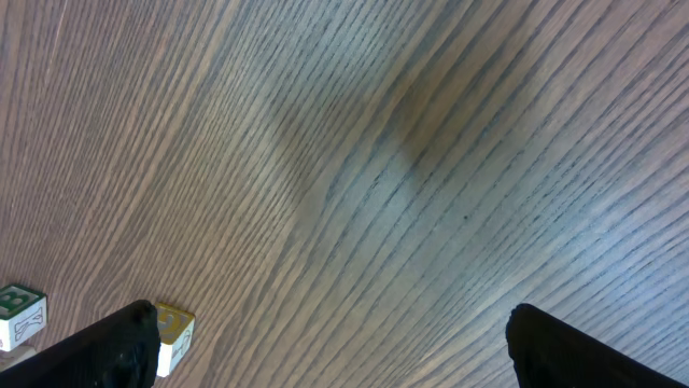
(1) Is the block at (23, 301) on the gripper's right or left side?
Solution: Left.
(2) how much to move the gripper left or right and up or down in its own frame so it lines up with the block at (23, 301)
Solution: 238 millimetres to the left, then 109 millimetres down.
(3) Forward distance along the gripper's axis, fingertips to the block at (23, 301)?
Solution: ~127 millimetres.
